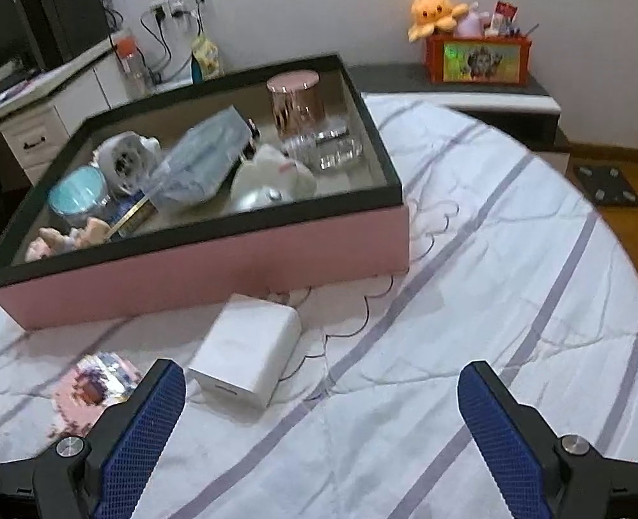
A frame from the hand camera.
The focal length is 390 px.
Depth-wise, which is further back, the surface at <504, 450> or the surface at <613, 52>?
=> the surface at <613, 52>
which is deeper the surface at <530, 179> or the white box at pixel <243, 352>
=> the surface at <530, 179>
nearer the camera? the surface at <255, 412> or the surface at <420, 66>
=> the surface at <255, 412>
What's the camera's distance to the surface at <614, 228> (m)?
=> 1.113 m
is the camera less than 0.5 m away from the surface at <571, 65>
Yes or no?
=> no
